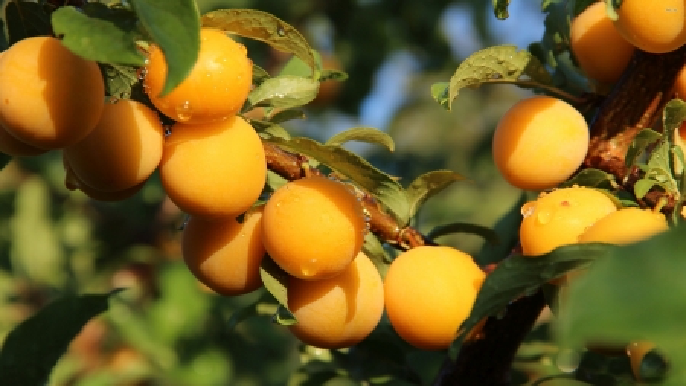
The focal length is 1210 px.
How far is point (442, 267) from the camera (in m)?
0.37
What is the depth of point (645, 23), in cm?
36.6
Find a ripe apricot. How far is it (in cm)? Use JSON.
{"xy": [214, 168], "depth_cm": 34.8}
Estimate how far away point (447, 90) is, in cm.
38.6
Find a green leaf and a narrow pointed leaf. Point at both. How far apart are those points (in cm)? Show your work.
Green leaf: at (525, 281), depth: about 31.2 cm
Narrow pointed leaf: at (362, 138), depth: about 39.2 cm
Gap across the image: about 5.7 cm
Depth gap = 39.2 - 31.2 = 8.0 cm
Total distance = sqrt(gap across the image^2 + depth gap^2) = sqrt(5.7^2 + 8.0^2) = 9.8 cm
